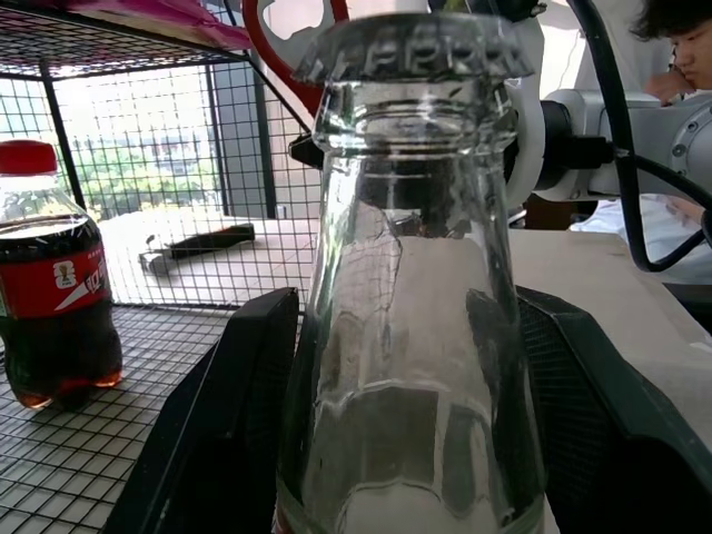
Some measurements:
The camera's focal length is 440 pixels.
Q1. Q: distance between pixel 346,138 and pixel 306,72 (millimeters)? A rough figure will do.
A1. Approximately 13 mm.

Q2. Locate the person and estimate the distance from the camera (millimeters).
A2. 680,46, 882 mm

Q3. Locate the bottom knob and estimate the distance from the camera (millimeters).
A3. I don't see the bottom knob anywhere in the frame.

